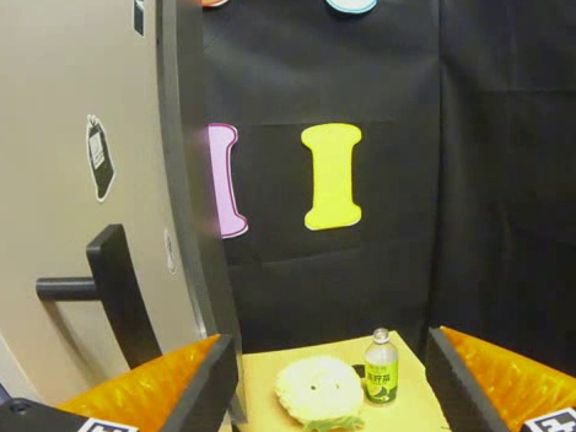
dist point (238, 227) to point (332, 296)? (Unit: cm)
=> 38 cm
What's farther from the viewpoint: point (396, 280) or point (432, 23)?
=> Point (396, 280)
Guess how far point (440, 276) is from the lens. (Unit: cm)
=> 122 cm
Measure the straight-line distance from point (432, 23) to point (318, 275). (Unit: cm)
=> 94 cm
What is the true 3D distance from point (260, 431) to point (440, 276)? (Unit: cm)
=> 81 cm
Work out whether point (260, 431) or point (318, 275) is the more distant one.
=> Point (318, 275)
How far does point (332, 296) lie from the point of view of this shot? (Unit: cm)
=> 120 cm
